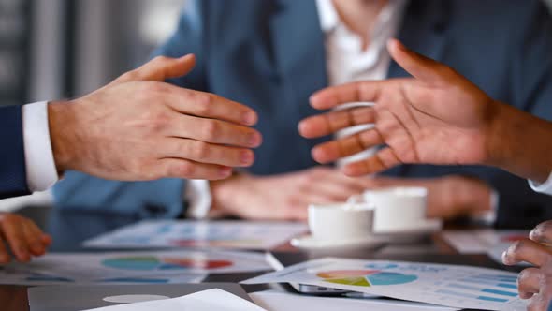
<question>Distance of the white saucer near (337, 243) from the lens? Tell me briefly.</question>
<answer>Approximately 1.29 metres.</answer>
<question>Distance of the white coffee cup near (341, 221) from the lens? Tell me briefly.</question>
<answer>Approximately 1.32 metres.</answer>
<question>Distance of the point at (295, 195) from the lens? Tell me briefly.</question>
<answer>Approximately 1.70 metres.</answer>
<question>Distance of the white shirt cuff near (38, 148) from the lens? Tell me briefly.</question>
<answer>Approximately 1.11 metres.</answer>
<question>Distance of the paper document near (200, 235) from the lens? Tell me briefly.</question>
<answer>Approximately 1.45 metres.</answer>
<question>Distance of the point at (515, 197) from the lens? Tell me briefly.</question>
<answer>Approximately 1.66 metres.</answer>
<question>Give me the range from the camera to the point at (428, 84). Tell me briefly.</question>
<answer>Maybe 1.15 metres.</answer>
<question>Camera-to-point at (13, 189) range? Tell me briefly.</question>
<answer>Close to 1.12 metres.</answer>
